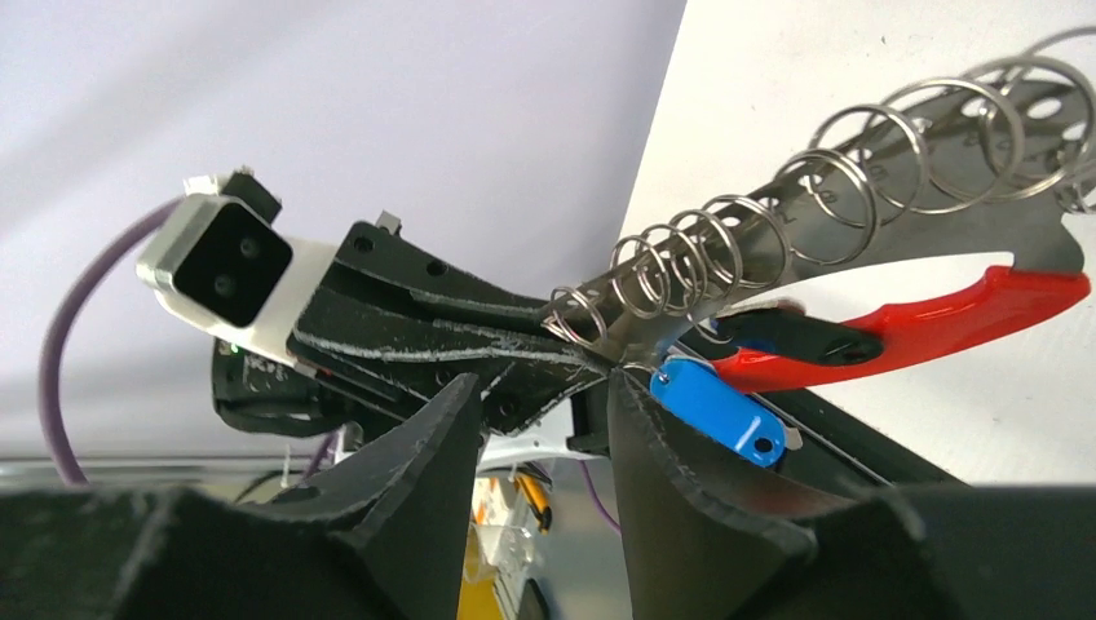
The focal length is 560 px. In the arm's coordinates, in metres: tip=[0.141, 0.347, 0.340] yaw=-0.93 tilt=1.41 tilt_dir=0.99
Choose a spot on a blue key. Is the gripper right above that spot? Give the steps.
Blue key: at (720, 412)
Spot straight below the gripper: right of the image
Gap right in the image ~ -0.006 m
Gap up in the image ~ -0.004 m
Image right, in the arm's axes = (cos(yaw), sin(yaw)) = (cos(-0.93), sin(-0.93)) = (0.598, -0.802)
Image up, in the arm's axes = (-sin(yaw), cos(yaw)) = (0.802, 0.598)
Move = gap right * image right + gap up * image up = -0.006 * (0.598, -0.802) + (-0.004) * (0.802, 0.598) = (-0.007, 0.002) m
Goal = tip + move = (0.141, 0.347) + (-0.007, 0.002) = (0.134, 0.349) m
Distance to move = sqrt((-0.007)**2 + 0.002**2) = 0.007 m
Lined up (within 0.02 m)? 0.007 < 0.02, so yes
